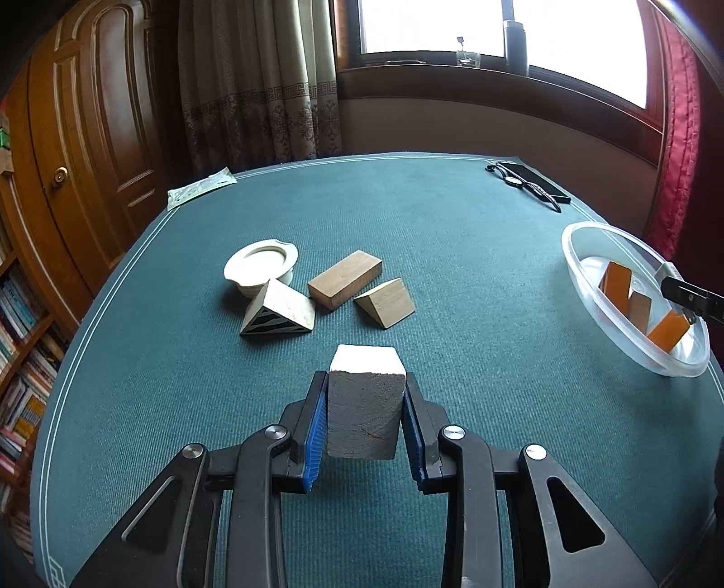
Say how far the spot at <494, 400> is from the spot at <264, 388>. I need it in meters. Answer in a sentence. distance from the spot at <494, 400> to the spot at <264, 388> is roughly 0.143 m
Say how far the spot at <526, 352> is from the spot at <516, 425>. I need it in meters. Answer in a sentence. distance from the spot at <526, 352> to the spot at <516, 425> is roughly 0.058 m
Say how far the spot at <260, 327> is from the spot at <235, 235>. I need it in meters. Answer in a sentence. distance from the spot at <260, 327> to the spot at <235, 235> is roughly 0.173 m
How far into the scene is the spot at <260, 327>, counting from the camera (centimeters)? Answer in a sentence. The range from the camera to the spot at <260, 327> is 18.9 cm.
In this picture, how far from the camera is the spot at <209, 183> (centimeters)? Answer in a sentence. In this image, the depth of the spot at <209, 183> is roughly 45.1 cm.
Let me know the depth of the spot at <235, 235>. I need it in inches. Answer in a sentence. The spot at <235, 235> lies at roughly 12.0 in from the camera.
